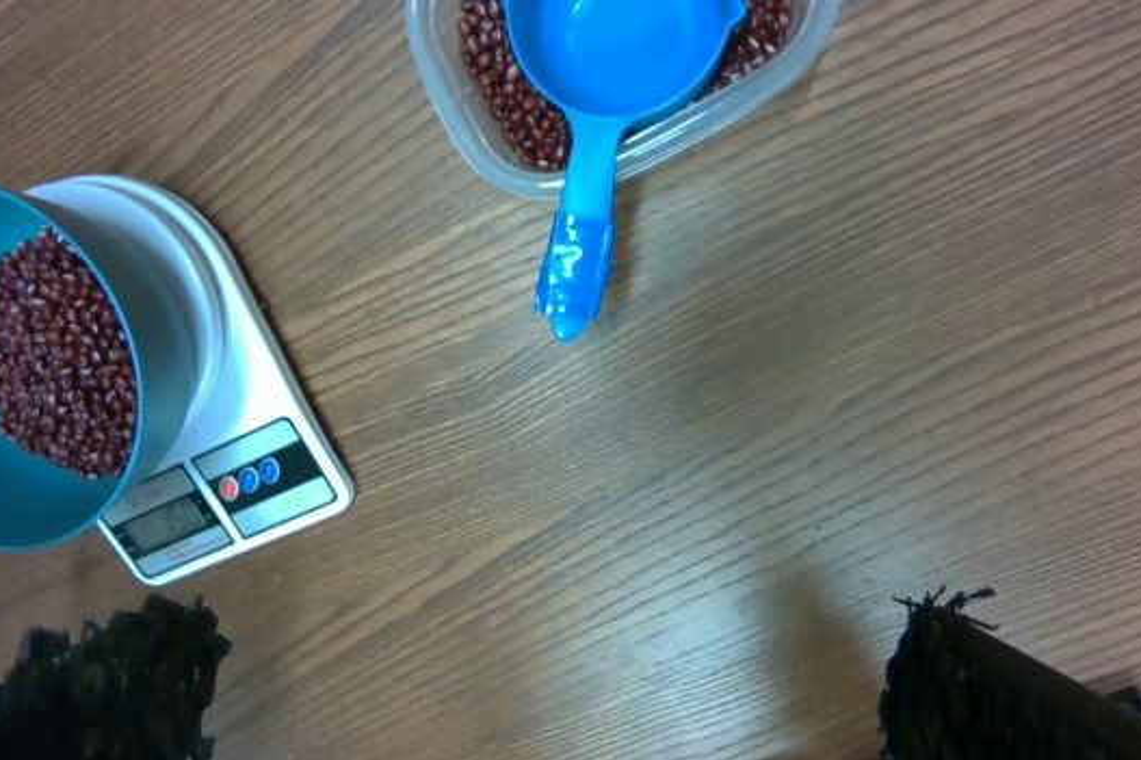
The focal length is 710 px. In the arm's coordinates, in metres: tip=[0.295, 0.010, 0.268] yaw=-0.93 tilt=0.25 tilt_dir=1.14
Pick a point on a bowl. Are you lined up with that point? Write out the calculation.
Bowl: at (5, 501)
Going straight down, the gripper lands at: (626, 341)
Offset right in the picture: about -0.302 m
Offset up in the picture: about -0.075 m
Picture right, in the arm's axes = (cos(yaw), sin(yaw)) = (cos(-0.93), sin(-0.93)) = (0.598, -0.802)
Picture up, in the arm's axes = (-sin(yaw), cos(yaw)) = (0.802, 0.598)
Move = offset right * picture right + offset up * picture up = -0.302 * (0.598, -0.802) + (-0.075) * (0.802, 0.598) = (-0.241, 0.197) m
Target = tip + move = (0.295, 0.010) + (-0.241, 0.197) = (0.054, 0.207) m
Distance to move = sqrt((-0.241)^2 + 0.197^2) = 0.311 m
Lined up (within 0.02 m)? 0.311 >= 0.02, so no
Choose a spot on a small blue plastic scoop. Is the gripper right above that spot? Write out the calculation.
Small blue plastic scoop: at (615, 55)
Going straight down, the gripper lands at: (626, 341)
Offset right in the picture: about -0.006 m
Offset up in the picture: about 0.129 m
Picture right, in the arm's axes = (cos(yaw), sin(yaw)) = (cos(-0.93), sin(-0.93)) = (0.598, -0.802)
Picture up, in the arm's axes = (-sin(yaw), cos(yaw)) = (0.802, 0.598)
Move = offset right * picture right + offset up * picture up = -0.006 * (0.598, -0.802) + 0.129 * (0.802, 0.598) = (0.100, 0.082) m
Target = tip + move = (0.295, 0.010) + (0.100, 0.082) = (0.395, 0.092) m
Distance to move = sqrt(0.100^2 + 0.082^2) = 0.129 m
Lined up (within 0.02 m)? 0.129 >= 0.02, so no
